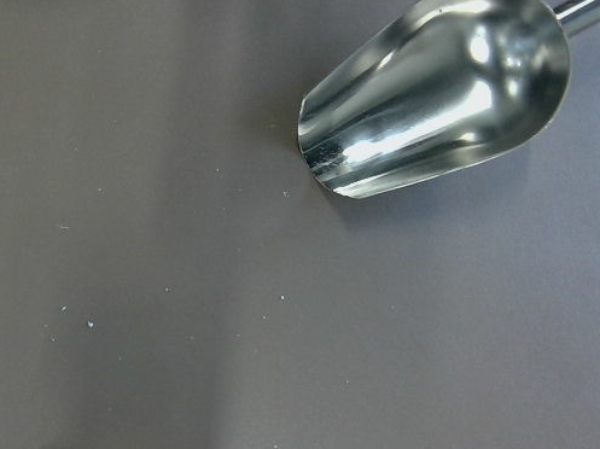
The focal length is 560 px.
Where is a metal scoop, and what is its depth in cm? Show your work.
Position in the image: (462, 79)
Endpoints: (422, 0), (499, 154)
Size in the image = sqrt((499 - 422)^2 + (154 - 0)^2) = 172 px
Real size: about 9.4 cm
Distance from the camera = focal length * real size / size in the image = 560 * 9.4 / 172 = 30.6 cm
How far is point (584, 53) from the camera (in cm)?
33.6
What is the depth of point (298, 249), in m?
0.337
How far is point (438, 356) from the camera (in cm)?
32.6
